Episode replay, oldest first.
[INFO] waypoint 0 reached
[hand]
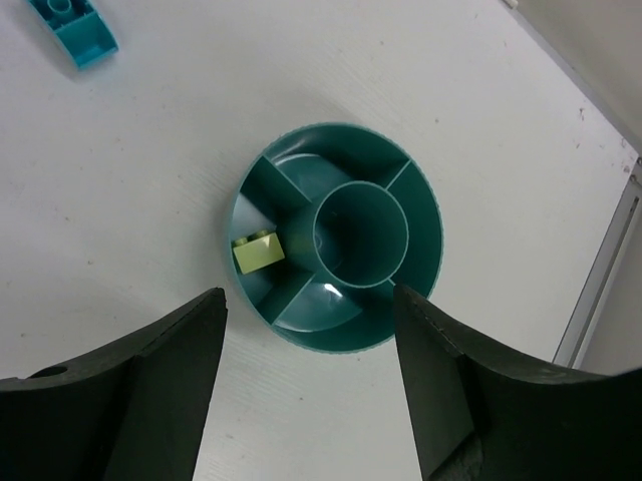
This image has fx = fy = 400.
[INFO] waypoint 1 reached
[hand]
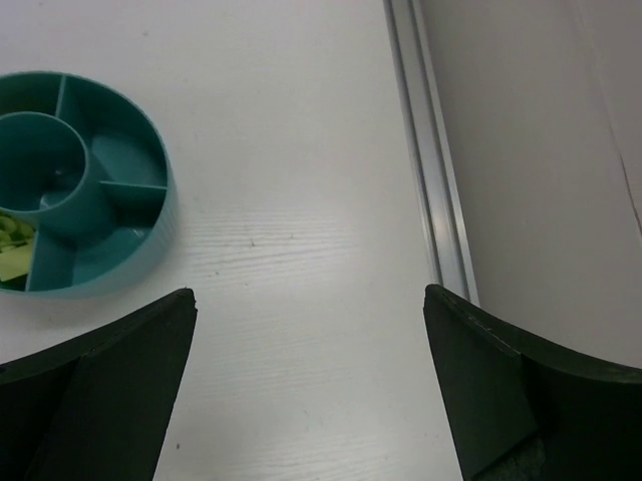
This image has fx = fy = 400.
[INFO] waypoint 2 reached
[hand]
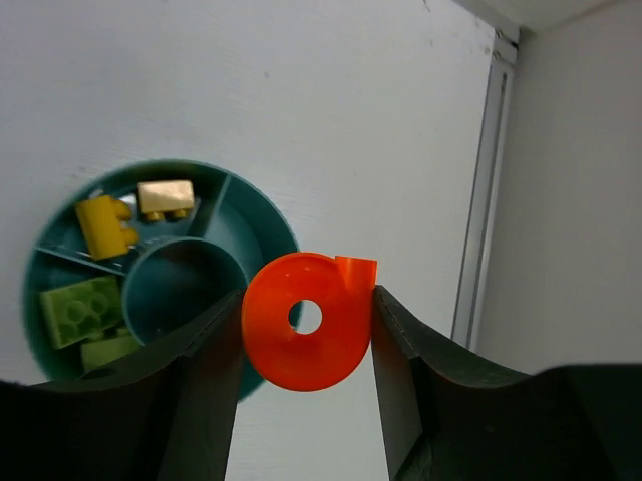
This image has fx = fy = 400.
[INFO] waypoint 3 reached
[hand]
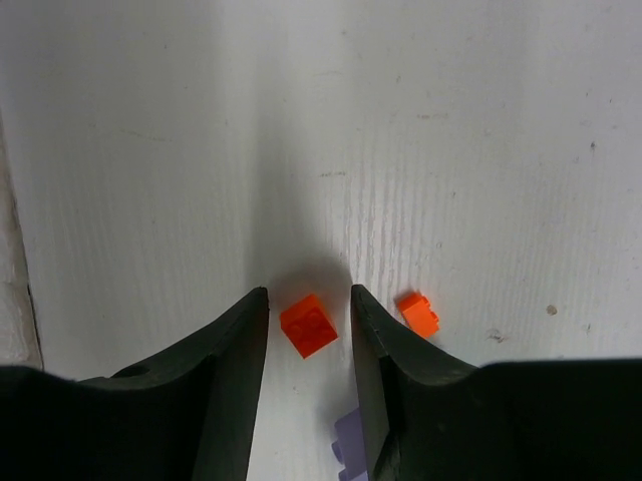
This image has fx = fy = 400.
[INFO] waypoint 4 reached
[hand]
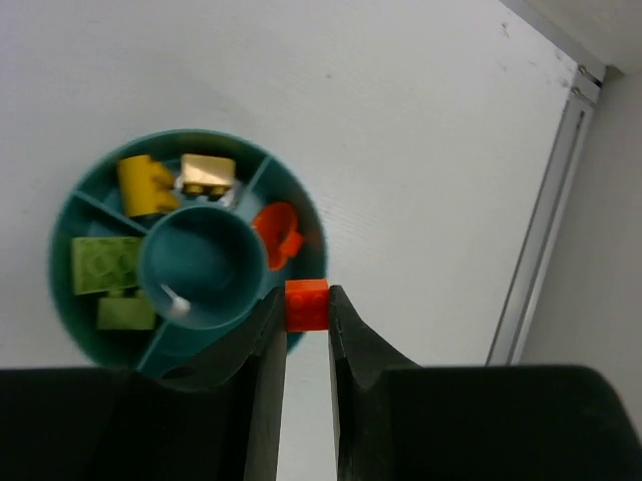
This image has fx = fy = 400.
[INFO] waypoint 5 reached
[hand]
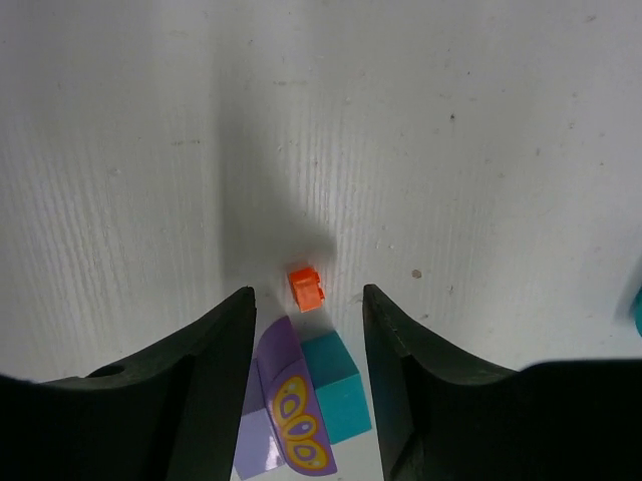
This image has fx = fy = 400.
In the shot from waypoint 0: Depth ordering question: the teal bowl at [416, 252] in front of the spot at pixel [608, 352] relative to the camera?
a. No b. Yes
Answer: b
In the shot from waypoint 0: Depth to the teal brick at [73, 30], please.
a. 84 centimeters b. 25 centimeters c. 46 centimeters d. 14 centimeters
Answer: b
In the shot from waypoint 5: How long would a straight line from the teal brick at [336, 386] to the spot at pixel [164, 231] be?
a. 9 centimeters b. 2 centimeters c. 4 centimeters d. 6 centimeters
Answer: a
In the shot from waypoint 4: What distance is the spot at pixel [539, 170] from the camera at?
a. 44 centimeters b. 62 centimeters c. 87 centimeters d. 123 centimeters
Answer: a
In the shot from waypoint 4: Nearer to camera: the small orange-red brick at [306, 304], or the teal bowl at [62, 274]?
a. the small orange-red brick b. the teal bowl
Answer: a
